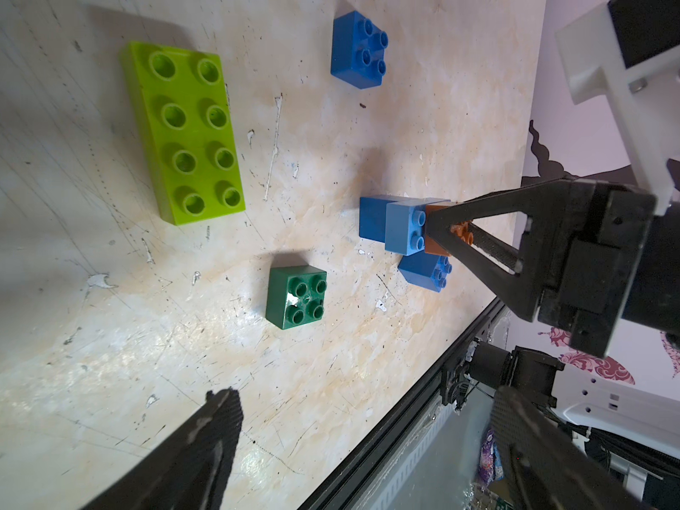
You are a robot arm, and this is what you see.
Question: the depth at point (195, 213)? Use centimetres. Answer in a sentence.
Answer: The distance between the lens and point (195, 213) is 12.6 centimetres.

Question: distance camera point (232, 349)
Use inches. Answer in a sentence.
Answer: In camera coordinates, point (232, 349) has a depth of 6.9 inches.

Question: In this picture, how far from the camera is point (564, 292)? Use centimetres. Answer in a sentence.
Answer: The depth of point (564, 292) is 11.7 centimetres.

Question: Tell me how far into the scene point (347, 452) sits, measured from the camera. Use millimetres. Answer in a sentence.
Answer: Measured from the camera, point (347, 452) is 287 millimetres away.

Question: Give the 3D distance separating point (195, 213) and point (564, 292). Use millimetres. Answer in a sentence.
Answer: The distance separating point (195, 213) and point (564, 292) is roughly 162 millimetres.

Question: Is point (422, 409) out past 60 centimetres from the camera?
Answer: no

